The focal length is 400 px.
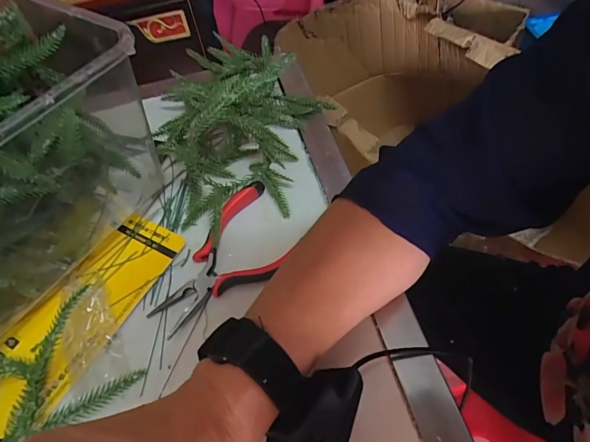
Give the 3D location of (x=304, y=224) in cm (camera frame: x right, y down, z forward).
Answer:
(0.8, 0.3, 33.6)

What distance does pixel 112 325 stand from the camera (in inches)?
11.47

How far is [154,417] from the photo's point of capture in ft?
0.558

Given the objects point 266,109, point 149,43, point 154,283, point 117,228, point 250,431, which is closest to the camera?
point 250,431

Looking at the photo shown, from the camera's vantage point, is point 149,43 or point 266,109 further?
point 149,43

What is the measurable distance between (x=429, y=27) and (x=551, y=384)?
0.933 m

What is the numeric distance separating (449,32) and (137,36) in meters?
0.727

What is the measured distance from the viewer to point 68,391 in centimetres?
26.9

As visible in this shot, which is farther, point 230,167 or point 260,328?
point 230,167

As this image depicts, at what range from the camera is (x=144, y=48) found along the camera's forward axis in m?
0.852

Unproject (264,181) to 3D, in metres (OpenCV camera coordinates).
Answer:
(-0.027, -0.035, 0.356)

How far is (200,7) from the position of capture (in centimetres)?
87.5

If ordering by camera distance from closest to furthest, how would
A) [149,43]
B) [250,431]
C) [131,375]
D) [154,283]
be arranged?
[250,431] < [131,375] < [154,283] < [149,43]

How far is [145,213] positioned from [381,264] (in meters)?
0.216

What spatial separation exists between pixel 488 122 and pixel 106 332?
294mm

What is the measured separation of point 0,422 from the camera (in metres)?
0.263

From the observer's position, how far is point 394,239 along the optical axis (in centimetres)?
25.4

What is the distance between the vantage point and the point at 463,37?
97.1 centimetres

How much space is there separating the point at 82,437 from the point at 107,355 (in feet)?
0.455

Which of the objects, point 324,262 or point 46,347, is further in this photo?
point 46,347

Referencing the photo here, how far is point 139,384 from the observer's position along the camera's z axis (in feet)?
0.891

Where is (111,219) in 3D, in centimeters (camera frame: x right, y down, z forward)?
(-15.9, -0.1, 34.7)

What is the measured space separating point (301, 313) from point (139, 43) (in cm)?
82.3
